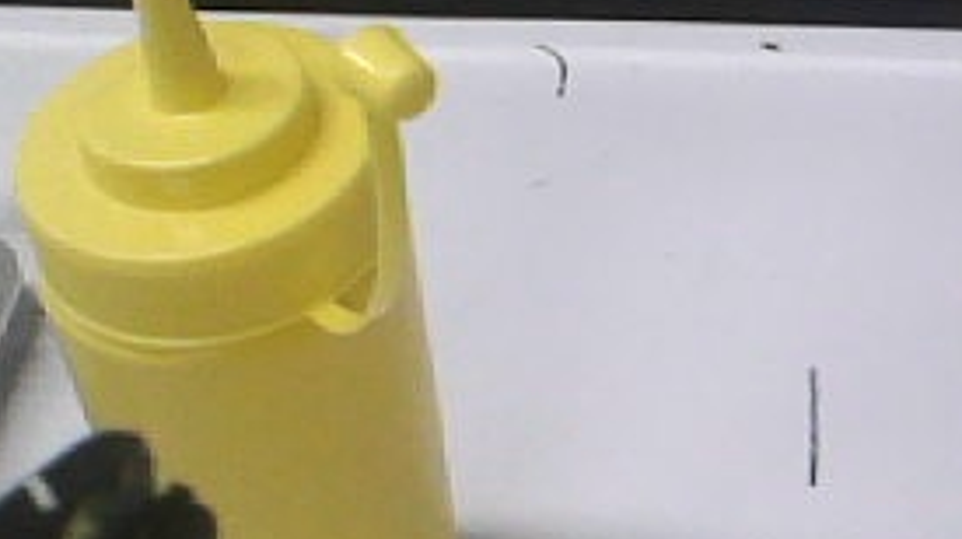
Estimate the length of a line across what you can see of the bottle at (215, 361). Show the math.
Physical span ≈ 5.8 cm
Edges: (72, 370), (424, 348)
Apparent span = √((424 - 72)² + (370 - 348)²) = 353 px
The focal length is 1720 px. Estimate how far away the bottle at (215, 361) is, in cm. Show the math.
Distance = focal length · physical span / apparent span = 1720 · 5.8 / 353 = 28.3 cm
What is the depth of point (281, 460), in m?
0.298
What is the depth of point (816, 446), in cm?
44.2
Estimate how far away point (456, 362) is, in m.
0.460
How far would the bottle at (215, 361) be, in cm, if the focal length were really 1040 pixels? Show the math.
Distance = focal length · physical span / apparent span = 1040 · 5.8 / 353 = 17.1 cm
